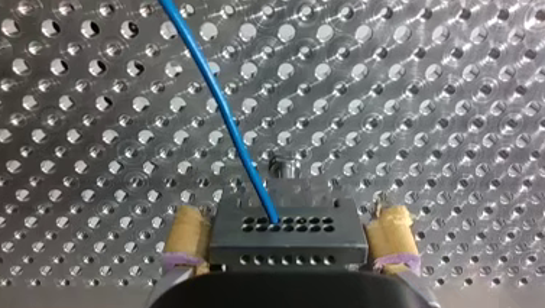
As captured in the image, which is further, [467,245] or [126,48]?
[467,245]

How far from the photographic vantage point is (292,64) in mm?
236

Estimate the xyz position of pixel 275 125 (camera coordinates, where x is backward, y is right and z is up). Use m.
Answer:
(-0.253, 0.002, 0.017)

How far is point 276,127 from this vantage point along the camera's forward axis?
0.253m

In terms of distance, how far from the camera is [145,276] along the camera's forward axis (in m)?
0.301

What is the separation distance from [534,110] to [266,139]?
6.15 inches

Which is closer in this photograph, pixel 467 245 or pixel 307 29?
pixel 307 29

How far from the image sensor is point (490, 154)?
261mm

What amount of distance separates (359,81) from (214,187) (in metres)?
0.108

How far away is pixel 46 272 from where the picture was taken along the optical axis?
29.8 centimetres

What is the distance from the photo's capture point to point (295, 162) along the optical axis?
26.3 centimetres

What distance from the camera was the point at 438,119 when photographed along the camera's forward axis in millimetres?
251

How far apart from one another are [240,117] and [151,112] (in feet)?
0.164

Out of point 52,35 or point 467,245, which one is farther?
point 467,245

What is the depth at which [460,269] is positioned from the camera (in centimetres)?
30.2

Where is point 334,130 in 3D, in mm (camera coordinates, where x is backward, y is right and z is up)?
(-254, 37, 14)

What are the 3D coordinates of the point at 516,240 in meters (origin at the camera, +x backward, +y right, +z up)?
(-0.292, 0.166, -0.059)

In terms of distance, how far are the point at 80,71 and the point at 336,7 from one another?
5.47 inches

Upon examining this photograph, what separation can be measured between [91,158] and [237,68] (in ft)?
0.335

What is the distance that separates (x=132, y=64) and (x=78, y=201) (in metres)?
0.096

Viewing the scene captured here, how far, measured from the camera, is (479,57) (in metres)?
0.235
